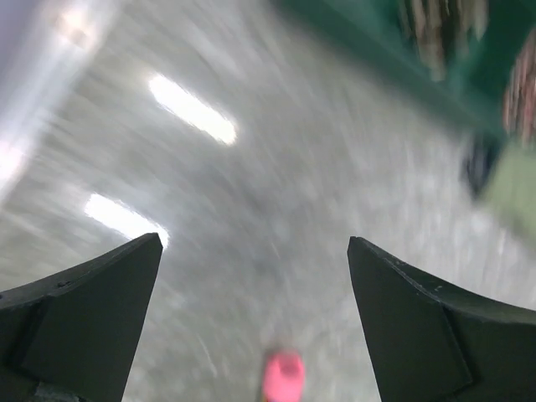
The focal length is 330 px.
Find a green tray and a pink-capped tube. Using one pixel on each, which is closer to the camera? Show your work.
Green tray: at (377, 51), depth ~ 27.7 cm
Pink-capped tube: at (283, 377), depth ~ 33.1 cm
Depths: 27.7 < 33.1
Closer to the camera: green tray
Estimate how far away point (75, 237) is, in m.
0.302
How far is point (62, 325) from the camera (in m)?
0.079
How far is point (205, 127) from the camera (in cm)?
31.0
